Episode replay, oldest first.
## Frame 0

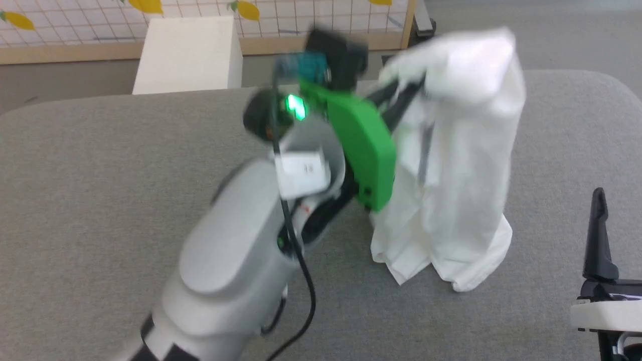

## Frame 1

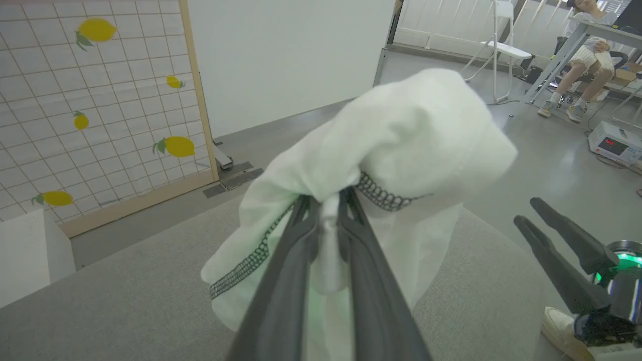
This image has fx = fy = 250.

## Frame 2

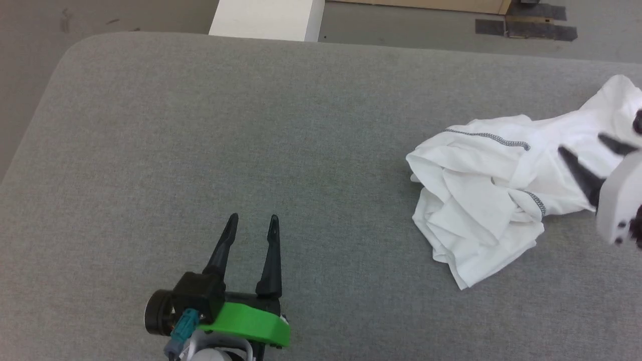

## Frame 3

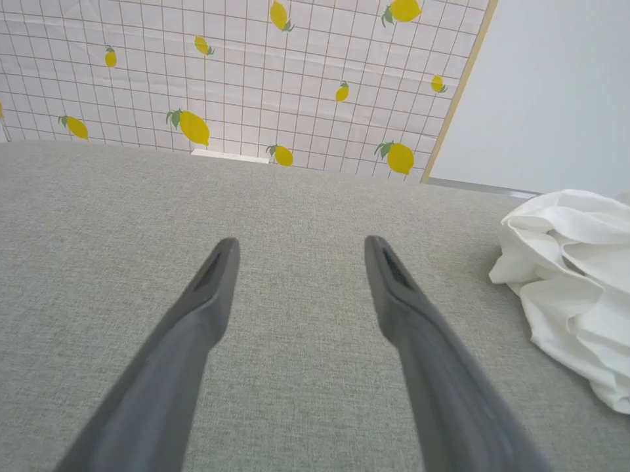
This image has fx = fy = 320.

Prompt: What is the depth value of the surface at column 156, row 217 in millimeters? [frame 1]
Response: 813

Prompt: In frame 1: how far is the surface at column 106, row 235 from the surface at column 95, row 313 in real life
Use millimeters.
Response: 613

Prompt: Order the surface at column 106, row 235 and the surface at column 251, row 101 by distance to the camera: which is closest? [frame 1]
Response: surface at column 106, row 235

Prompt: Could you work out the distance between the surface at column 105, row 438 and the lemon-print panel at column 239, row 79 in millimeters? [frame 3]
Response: 871

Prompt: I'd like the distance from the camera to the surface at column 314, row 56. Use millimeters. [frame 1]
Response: 1173

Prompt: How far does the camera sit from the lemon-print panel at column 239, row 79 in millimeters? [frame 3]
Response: 788

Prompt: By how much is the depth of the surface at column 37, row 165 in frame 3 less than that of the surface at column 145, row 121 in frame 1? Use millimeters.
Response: 354

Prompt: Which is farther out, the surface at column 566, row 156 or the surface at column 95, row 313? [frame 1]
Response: surface at column 566, row 156

